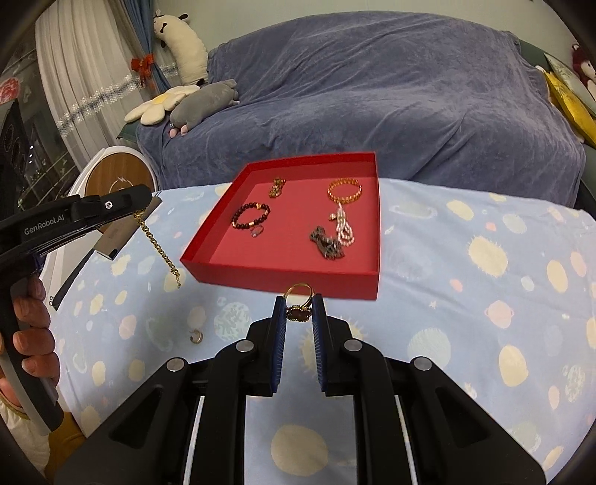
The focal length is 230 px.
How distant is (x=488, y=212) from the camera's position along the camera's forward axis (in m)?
0.264

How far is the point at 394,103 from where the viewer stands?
0.650 m

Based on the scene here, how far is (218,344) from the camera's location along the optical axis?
229 mm

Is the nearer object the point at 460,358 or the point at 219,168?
the point at 460,358

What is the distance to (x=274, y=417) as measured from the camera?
0.164 m

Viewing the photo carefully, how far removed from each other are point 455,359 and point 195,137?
118.6cm

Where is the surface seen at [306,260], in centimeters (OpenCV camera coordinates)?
(1.0, 2.3, 28.7)

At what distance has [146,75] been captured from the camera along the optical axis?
1058 millimetres

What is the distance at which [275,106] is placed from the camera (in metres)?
0.911

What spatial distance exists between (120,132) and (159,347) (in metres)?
1.448

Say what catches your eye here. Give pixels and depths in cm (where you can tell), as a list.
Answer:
- hoop earring (196, 337)
- dangling gold chain (160, 248)
- tablecloth (466, 299): 19.5 cm
- red tray (283, 274): 22.6 cm
- gold ring (299, 299)

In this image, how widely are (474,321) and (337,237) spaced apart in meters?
0.201

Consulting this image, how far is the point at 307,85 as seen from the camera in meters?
0.945

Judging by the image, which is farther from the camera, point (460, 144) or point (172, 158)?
point (172, 158)

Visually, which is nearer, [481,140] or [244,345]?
[244,345]

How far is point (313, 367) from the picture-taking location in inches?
7.65

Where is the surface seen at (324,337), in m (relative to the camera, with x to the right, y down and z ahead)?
(0.010, 0.037, 0.084)

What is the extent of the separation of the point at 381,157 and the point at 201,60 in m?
1.572
